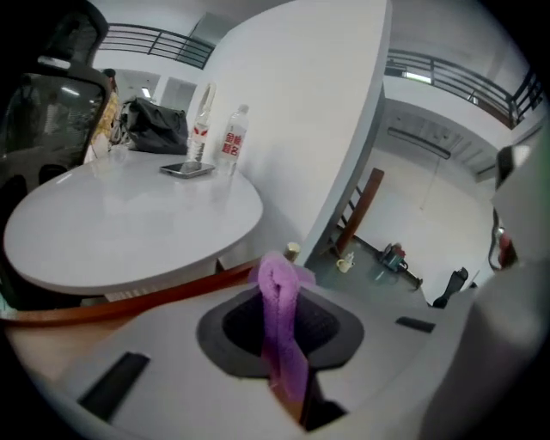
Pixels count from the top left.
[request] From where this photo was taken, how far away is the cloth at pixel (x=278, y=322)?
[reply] 0.084 m
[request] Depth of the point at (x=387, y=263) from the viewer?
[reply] 2.130 m
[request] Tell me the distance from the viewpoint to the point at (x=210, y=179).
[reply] 0.275 m
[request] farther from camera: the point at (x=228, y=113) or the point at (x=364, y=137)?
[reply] the point at (x=228, y=113)
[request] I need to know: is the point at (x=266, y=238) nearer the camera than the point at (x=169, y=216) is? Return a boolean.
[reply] false
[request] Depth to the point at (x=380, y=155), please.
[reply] 2.120 m
